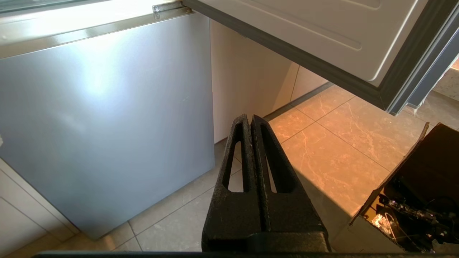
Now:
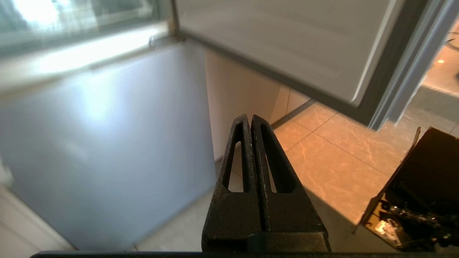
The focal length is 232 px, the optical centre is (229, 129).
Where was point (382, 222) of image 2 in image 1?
[379, 215]
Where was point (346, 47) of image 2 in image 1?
[371, 20]
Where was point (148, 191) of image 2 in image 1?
[145, 169]
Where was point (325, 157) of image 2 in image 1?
[326, 148]
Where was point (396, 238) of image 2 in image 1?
[391, 232]
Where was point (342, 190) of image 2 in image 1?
[342, 181]
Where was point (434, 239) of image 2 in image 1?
[429, 235]
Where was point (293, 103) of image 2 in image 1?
[298, 91]
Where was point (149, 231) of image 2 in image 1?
[145, 209]
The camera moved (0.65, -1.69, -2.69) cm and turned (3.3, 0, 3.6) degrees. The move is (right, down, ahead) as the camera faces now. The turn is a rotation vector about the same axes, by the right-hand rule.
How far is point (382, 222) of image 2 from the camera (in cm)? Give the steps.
Same point in image 1: (379, 215)
Lens distortion: small
Without the rotation = (379, 215) rotated by (-3.3, 0, -3.6) degrees = (388, 221)
Shift in x = 388 - 382 = 6 px, too small to triangulate
Depth by eye ≈ 102.9 cm
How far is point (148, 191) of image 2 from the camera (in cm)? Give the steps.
Same point in image 1: (145, 169)
Lens distortion: small
Without the rotation = (145, 169) rotated by (-3.3, 0, -3.6) degrees = (147, 188)
Shift in y = 188 - 191 = -3 px, too small to triangulate
Depth by eye ≈ 89.1 cm
